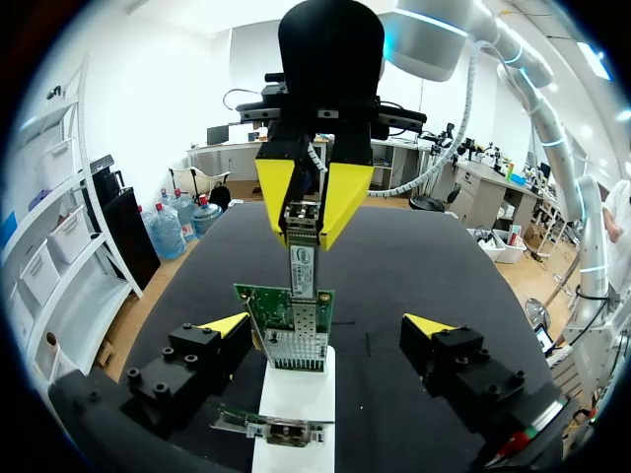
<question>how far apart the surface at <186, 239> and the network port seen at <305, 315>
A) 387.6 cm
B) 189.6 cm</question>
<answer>B)</answer>
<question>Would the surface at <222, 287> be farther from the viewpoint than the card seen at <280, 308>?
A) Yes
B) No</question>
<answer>A)</answer>
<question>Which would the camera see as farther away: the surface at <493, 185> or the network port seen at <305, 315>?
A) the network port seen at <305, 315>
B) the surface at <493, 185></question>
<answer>B)</answer>
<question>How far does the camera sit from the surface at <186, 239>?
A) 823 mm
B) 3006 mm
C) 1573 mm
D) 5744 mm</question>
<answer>C)</answer>
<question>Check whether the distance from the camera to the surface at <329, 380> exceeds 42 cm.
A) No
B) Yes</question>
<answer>A)</answer>
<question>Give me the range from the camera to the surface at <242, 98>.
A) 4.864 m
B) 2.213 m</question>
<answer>B)</answer>
